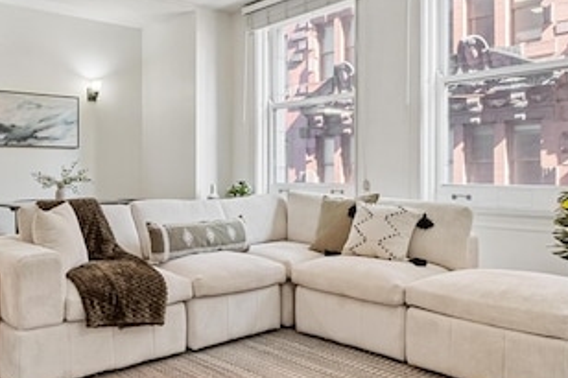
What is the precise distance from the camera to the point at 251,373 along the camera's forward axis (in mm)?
2858

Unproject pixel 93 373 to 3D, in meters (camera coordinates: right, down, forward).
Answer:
(-0.94, 0.91, 2.65)

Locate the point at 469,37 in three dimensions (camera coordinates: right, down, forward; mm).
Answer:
(1299, -1101, 4359)

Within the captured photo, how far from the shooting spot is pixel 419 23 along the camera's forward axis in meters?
4.48

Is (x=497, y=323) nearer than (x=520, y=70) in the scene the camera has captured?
Yes

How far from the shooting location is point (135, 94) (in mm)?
6353

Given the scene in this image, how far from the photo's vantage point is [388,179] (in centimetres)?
469

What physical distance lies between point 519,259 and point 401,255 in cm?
95

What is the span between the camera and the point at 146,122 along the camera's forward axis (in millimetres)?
6285

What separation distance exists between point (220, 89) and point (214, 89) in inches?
3.0

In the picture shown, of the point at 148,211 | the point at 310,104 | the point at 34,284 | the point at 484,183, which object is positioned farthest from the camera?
the point at 310,104

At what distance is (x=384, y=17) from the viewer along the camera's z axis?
4.70 meters

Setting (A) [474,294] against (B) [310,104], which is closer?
(A) [474,294]

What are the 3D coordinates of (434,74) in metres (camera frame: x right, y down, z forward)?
(1.09, -0.87, 4.49)

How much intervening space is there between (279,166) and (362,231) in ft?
7.13

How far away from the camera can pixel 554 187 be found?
3956 mm

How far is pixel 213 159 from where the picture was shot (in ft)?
19.5

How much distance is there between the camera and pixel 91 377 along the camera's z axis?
2.66 m

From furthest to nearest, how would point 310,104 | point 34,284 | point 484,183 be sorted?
point 310,104 > point 484,183 > point 34,284

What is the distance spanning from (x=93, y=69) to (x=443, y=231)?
433cm

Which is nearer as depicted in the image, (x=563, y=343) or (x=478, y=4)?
(x=563, y=343)

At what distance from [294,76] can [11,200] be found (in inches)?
125

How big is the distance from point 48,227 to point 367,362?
183 centimetres
